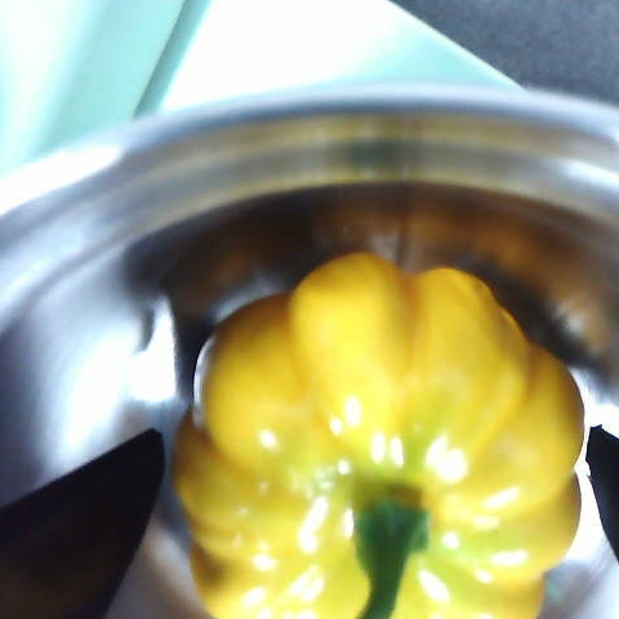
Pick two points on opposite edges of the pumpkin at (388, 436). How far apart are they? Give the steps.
Physical size: about 7.5 cm
Endpoints: (178, 436), (582, 436)
Apparent size = 582 - 178 = 404 px
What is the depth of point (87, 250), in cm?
14.4
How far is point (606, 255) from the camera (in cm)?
16.2
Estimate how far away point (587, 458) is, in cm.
12.0
